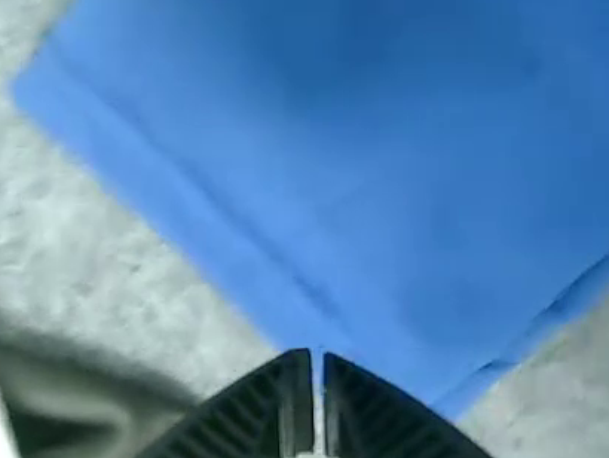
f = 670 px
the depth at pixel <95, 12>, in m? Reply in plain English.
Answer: I'd estimate 0.184 m.
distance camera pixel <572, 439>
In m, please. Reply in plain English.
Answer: It's about 0.197 m away.
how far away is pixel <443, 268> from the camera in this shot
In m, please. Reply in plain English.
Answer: Roughly 0.189 m.
